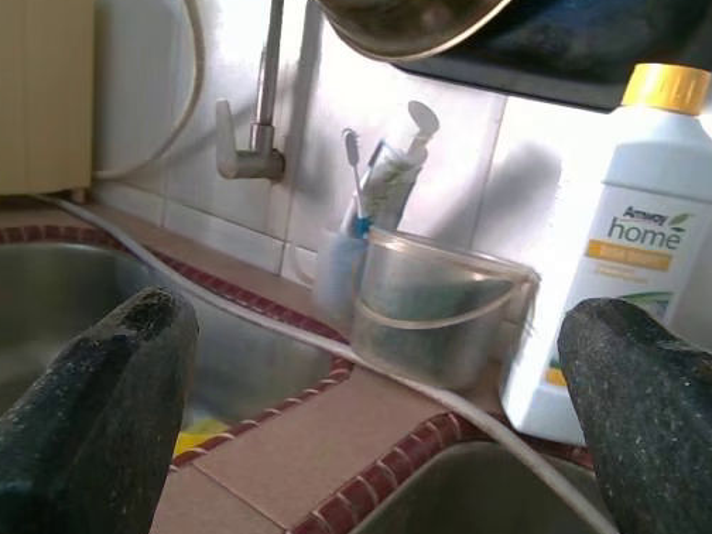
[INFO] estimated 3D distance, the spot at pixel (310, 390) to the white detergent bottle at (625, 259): 20.9cm
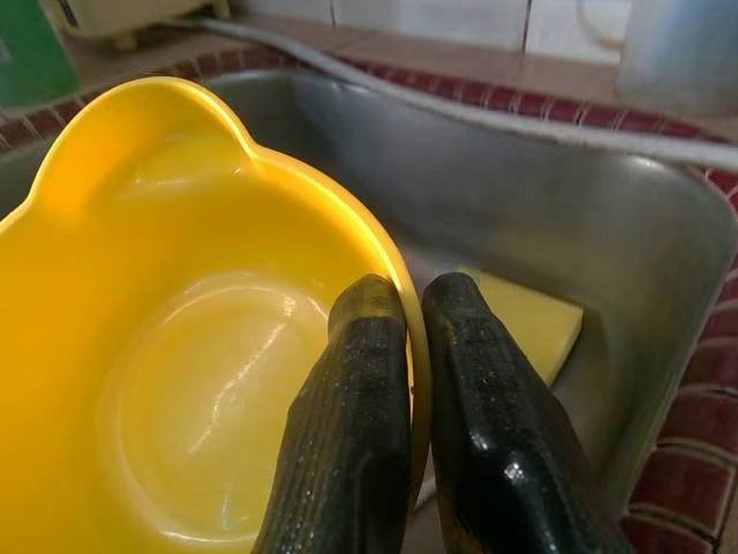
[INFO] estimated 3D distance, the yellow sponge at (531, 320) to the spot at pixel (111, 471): 24.7cm
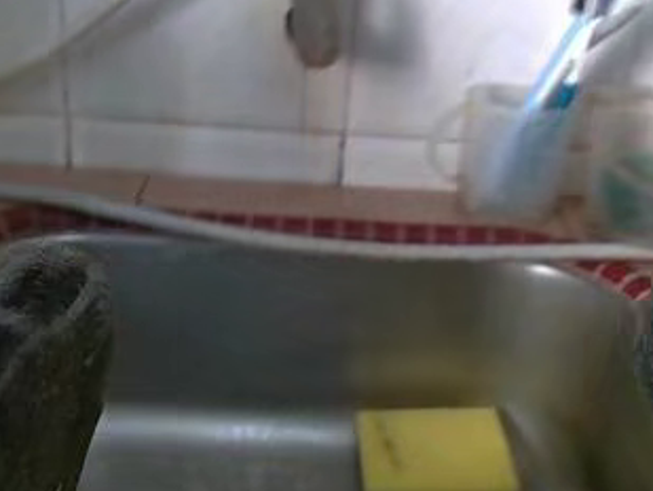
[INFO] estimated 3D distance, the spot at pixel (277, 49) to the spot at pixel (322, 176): 9.5cm
